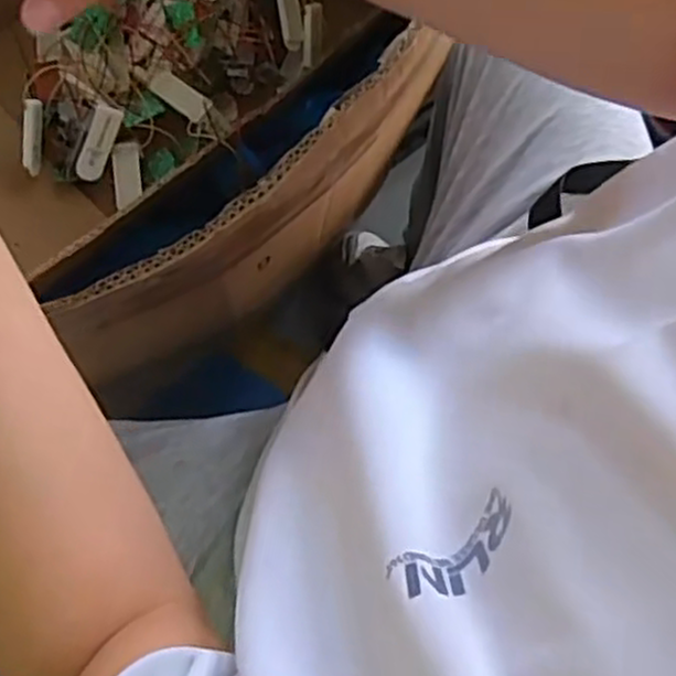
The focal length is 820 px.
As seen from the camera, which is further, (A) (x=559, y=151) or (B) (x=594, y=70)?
(A) (x=559, y=151)

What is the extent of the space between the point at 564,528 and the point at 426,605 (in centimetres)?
3.7

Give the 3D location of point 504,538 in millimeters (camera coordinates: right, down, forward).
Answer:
(41, 49, 216)

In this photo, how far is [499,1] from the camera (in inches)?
14.77

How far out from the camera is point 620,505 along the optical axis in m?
0.189

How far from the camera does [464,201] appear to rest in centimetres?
63.4

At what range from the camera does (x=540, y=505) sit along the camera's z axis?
0.213 meters

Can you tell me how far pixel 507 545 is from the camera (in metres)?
0.213

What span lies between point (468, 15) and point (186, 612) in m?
0.290

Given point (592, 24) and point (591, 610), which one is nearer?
point (591, 610)

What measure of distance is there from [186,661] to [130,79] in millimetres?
508

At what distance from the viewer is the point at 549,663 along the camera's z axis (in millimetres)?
172

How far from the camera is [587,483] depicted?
8.04 inches

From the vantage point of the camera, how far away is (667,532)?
0.173 m

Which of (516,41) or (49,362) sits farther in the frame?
(516,41)

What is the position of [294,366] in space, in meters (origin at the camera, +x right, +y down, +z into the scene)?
(-0.060, 0.037, 1.122)

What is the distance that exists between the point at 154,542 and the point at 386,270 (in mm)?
761

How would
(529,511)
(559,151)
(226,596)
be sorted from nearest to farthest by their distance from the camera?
(529,511)
(226,596)
(559,151)

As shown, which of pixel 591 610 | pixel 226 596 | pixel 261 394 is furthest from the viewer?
pixel 261 394

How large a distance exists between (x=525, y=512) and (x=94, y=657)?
0.177m

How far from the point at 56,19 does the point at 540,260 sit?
0.756 feet

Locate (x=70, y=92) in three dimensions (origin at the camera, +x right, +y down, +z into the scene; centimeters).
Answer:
(-21.3, -19.5, 62.6)

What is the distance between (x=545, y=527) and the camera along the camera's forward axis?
205mm
